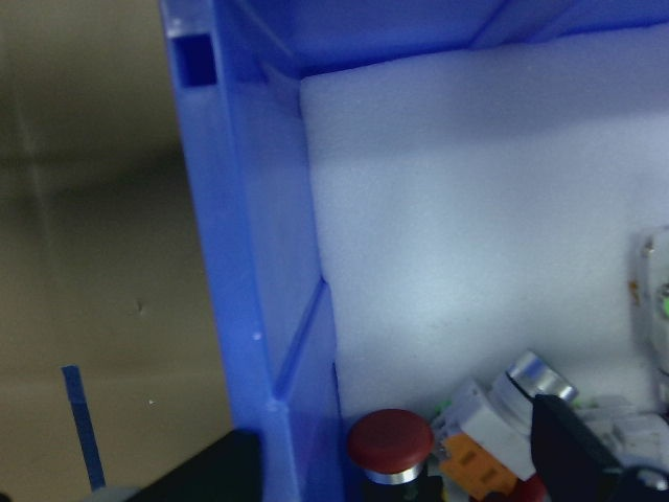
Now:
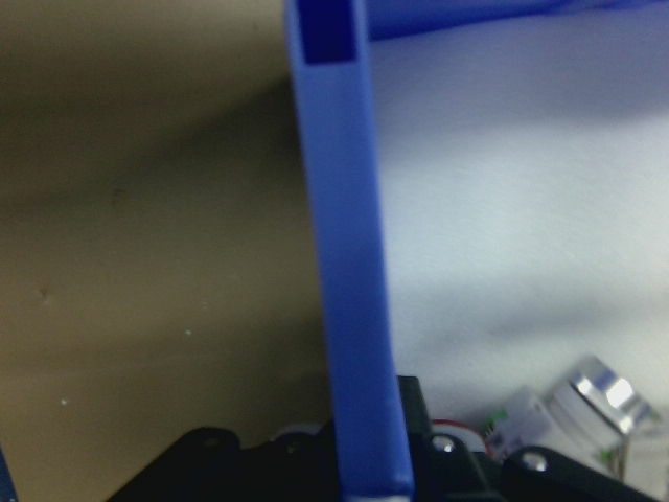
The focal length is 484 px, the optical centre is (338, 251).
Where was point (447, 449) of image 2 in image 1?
moved
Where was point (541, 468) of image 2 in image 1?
on the gripper
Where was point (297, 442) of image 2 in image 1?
on the gripper
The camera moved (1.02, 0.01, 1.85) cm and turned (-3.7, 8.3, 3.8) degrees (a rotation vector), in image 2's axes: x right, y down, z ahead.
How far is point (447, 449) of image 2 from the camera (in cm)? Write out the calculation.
Same point in image 1: it moved, so can't triangulate
Estimated depth ~ 11.3 cm
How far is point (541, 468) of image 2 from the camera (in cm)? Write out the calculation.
Same point in image 1: it moves with the camera, so can't triangulate
Estimated depth ~ 10.2 cm
